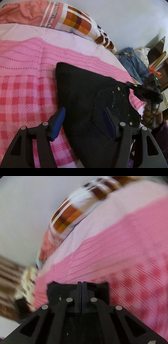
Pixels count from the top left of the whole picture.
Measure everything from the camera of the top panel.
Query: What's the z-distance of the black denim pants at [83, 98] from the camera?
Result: I'd say 14.2cm.
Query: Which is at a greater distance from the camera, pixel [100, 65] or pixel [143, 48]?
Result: Farther: pixel [143, 48]
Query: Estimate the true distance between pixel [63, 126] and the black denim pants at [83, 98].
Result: I'd say 6.0cm.
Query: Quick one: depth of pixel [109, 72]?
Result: Roughly 35.5cm.
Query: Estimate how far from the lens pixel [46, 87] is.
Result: It's about 13.9cm away.
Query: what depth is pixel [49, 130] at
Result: About 6.5cm from the camera.
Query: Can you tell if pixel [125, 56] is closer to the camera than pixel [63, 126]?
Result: No
